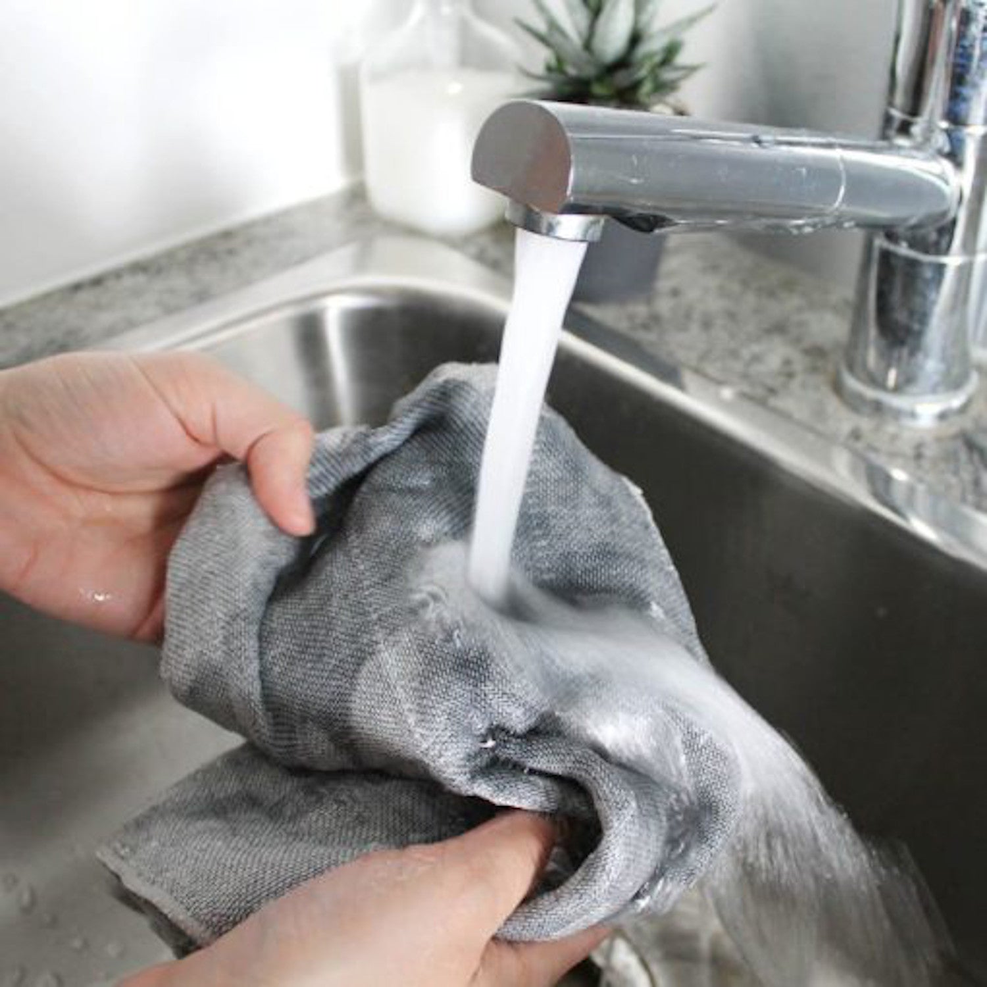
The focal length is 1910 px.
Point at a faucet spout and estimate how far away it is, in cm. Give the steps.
Pixel: (706, 171)
Edge pixels: (477, 151), (955, 195)
Size in the image = √((955 - 477)² + (195 - 151)²) = 480 px
True size ≈ 16.0 cm
Depth = focal length × true size / size in the image = 1910 × 16.0 / 480 = 63.7 cm
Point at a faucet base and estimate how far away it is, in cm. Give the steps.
Pixel: (904, 402)
Edge pixels: (837, 392), (967, 406)
Size in the image = √((967 - 837)² + (406 - 392)²) = 131 px
True size ≈ 5.9 cm
Depth = focal length × true size / size in the image = 1910 × 5.9 / 131 = 86.0 cm
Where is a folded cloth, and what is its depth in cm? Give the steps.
Pixel: (426, 681)
Edge pixels: (179, 696), (703, 661)
Size in the image = √((703 - 179)² + (696 - 661)²) = 525 px
True size ≈ 19.3 cm
Depth = focal length × true size / size in the image = 1910 × 19.3 / 525 = 70.2 cm
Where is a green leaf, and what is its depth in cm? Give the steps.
Pixel: (562, 47)
Edge pixels: (516, 20), (597, 72)
Size in the image = √((597 - 516)² + (72 - 20)²) = 96 px
True size ≈ 4.6 cm
Depth = focal length × true size / size in the image = 1910 × 4.6 / 96 = 91.5 cm
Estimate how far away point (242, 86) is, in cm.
103.1
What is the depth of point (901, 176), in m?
0.721
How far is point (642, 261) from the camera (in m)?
0.953
